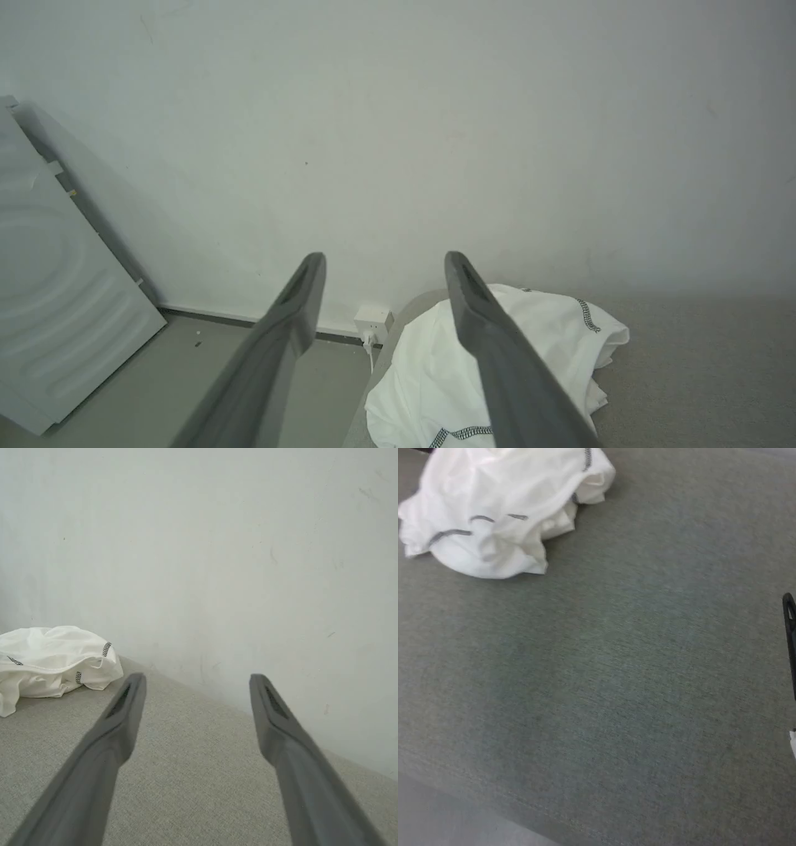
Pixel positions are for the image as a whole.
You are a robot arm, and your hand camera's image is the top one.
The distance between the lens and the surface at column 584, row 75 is 39.7 cm.
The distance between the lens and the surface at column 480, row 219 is 56.5 cm.
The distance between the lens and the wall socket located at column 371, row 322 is 78.8 cm.
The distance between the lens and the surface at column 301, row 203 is 68.8 cm.
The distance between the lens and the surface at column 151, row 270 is 113.2 cm.
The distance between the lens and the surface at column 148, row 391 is 92.3 cm.
